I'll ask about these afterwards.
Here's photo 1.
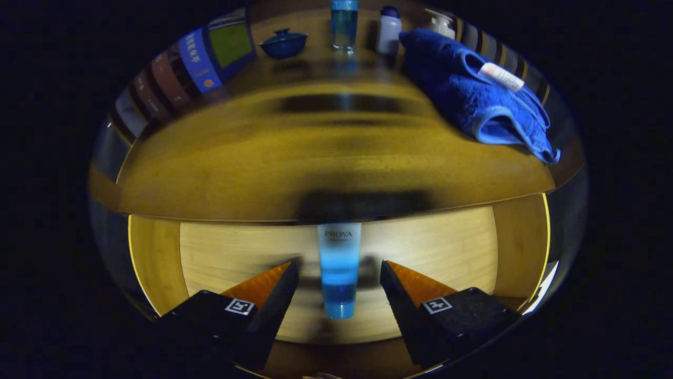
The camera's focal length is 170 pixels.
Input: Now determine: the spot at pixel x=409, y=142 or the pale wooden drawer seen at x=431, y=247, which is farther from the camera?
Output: When the spot at pixel x=409, y=142 and the pale wooden drawer seen at x=431, y=247 are compared by camera distance, the farther is the pale wooden drawer seen at x=431, y=247.
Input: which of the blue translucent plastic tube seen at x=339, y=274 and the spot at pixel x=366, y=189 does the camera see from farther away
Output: Of the two, the blue translucent plastic tube seen at x=339, y=274 and the spot at pixel x=366, y=189, the farther is the blue translucent plastic tube seen at x=339, y=274.
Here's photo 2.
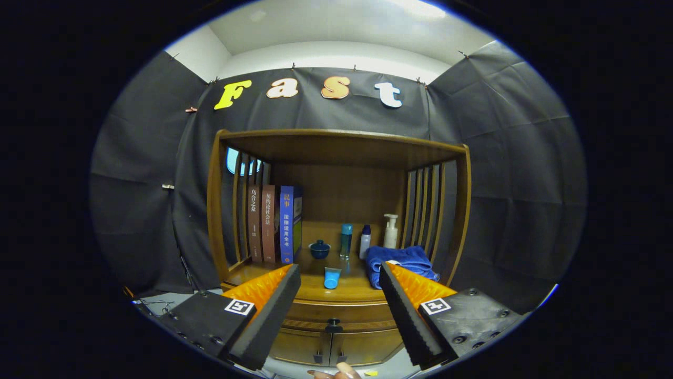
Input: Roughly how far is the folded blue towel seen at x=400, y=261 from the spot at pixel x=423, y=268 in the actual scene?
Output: distance from the folded blue towel seen at x=400, y=261 to the spot at pixel x=423, y=268 is roughly 66 millimeters
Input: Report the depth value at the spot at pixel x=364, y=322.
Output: The distance from the camera to the spot at pixel x=364, y=322 is 300 millimeters.
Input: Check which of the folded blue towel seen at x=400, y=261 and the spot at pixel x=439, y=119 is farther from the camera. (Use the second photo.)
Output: Between the folded blue towel seen at x=400, y=261 and the spot at pixel x=439, y=119, the greater distance from the camera belongs to the spot at pixel x=439, y=119.
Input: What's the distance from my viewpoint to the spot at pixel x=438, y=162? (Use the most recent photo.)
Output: The spot at pixel x=438, y=162 sits 421 millimeters from the camera.
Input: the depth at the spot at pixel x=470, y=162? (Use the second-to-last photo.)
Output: The z-distance from the camera to the spot at pixel x=470, y=162 is 77 millimeters.
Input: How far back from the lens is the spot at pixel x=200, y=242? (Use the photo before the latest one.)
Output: The distance between the lens and the spot at pixel x=200, y=242 is 171 millimeters.
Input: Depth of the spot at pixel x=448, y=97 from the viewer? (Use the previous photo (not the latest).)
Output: The range from the camera to the spot at pixel x=448, y=97 is 79 millimeters.
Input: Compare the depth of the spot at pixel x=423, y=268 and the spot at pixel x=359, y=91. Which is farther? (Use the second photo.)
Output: Between the spot at pixel x=423, y=268 and the spot at pixel x=359, y=91, the one lying at greater depth is the spot at pixel x=359, y=91.
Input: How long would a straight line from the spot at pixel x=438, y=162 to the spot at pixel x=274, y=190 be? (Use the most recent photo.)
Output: The straight-line distance between the spot at pixel x=438, y=162 and the spot at pixel x=274, y=190 is 469 millimeters.
